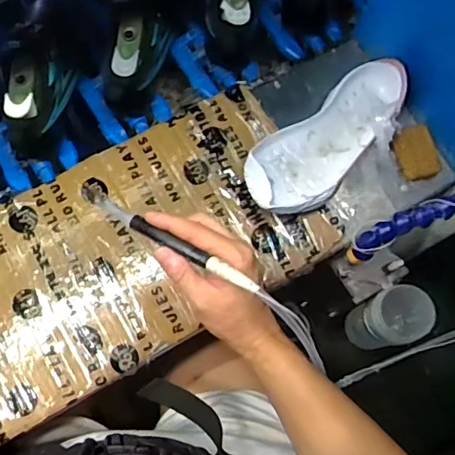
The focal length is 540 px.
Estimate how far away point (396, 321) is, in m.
0.695
